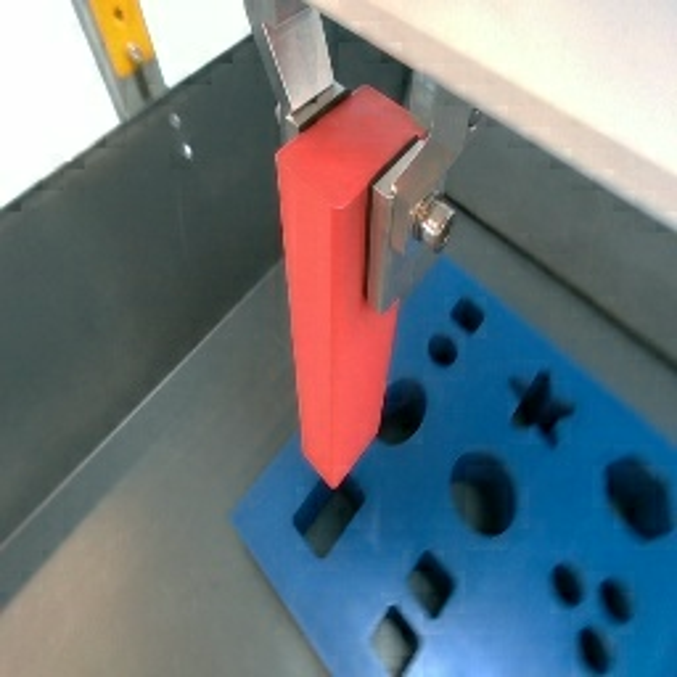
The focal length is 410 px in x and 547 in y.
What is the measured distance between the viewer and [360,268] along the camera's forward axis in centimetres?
13.0

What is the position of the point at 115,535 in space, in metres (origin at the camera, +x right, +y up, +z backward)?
(-0.163, -0.112, -0.309)

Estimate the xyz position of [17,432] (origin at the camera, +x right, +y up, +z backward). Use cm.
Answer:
(-22.5, -5.1, -29.3)

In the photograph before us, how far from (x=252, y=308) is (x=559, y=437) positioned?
26.8 centimetres

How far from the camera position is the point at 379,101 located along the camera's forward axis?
0.13 metres

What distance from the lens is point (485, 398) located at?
0.29 meters

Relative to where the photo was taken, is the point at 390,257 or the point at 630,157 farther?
the point at 390,257

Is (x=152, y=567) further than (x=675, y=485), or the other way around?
(x=152, y=567)

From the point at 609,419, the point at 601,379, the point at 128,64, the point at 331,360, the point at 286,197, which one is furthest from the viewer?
the point at 601,379

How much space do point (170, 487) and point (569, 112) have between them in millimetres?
327

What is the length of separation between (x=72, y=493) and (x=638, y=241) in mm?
494

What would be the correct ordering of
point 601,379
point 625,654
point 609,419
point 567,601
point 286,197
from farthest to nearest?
1. point 601,379
2. point 609,419
3. point 567,601
4. point 625,654
5. point 286,197

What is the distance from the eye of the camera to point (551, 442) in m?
0.28

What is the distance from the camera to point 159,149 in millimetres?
305

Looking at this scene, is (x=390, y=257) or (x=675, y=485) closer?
(x=390, y=257)

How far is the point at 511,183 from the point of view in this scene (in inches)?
15.79

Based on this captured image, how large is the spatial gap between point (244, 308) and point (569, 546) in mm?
295

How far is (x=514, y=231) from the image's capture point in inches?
15.99

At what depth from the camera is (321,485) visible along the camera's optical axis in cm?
27.9

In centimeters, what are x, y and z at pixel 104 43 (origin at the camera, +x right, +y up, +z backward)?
(-16.9, 16.5, -30.4)

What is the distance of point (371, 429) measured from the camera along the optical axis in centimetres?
21.7

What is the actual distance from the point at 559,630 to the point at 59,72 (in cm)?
44.4

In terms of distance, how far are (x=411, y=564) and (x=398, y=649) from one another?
5.3 centimetres
